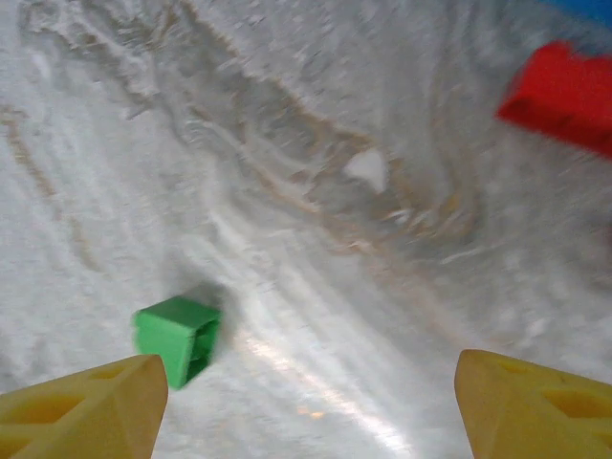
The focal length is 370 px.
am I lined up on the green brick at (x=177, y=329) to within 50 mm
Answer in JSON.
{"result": false}
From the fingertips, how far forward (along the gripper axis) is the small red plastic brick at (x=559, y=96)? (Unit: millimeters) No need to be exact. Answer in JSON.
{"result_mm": 72}
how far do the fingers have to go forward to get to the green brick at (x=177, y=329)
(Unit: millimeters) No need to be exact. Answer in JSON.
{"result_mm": 65}
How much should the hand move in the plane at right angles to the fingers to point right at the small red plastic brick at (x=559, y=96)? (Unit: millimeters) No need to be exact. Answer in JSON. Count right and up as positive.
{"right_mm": 91, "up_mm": 59}
